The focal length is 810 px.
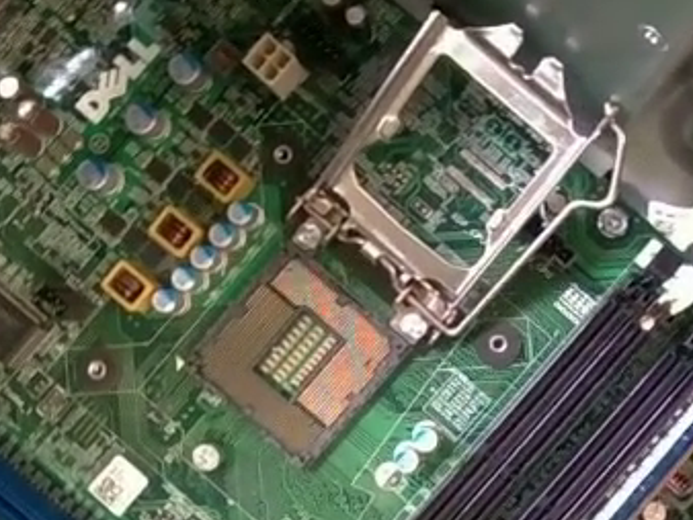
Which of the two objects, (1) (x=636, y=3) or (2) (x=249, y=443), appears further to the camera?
(2) (x=249, y=443)

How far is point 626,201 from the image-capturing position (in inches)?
8.14

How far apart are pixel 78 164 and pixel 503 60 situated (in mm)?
115

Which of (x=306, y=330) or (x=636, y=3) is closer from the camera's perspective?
(x=636, y=3)

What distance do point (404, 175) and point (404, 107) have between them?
18mm

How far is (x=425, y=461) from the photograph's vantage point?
20.7cm

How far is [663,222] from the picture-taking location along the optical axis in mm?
212

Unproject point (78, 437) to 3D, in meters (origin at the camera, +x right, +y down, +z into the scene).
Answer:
(-0.070, 0.047, 0.223)

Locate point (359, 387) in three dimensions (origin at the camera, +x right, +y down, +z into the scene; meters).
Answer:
(0.004, 0.033, 0.211)

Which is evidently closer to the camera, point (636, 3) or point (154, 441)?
point (636, 3)

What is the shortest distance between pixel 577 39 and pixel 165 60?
111 millimetres

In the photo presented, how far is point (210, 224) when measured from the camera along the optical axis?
0.222m

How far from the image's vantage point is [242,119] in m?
0.224

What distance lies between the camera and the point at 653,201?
214mm

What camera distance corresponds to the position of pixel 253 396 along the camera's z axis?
0.214 meters

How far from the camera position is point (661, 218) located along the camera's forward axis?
21.2cm

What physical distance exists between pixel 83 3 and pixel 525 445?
16.4cm
